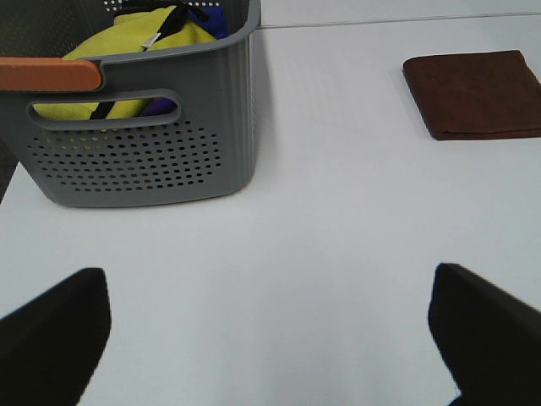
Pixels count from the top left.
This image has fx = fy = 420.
The range from the camera to pixel (352, 266) is 385 millimetres.
The photo places pixel (303, 298) at a depth of 367 millimetres.
As the crow flies, pixel (505, 355) to pixel (303, 298) is 286 millimetres.
